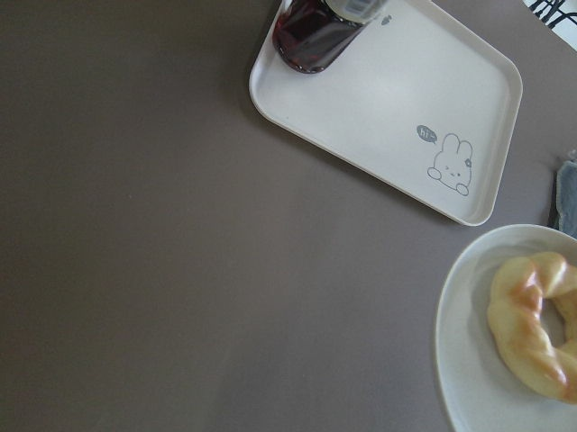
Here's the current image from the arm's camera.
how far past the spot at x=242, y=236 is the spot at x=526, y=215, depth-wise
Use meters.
0.068 m.
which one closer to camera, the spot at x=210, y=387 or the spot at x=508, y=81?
The spot at x=210, y=387.
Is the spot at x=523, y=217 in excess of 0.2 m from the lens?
Yes.
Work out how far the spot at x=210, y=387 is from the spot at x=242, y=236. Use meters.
0.140 m.
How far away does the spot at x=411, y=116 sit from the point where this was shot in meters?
0.469 m.
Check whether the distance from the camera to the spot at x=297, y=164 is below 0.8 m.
Yes.
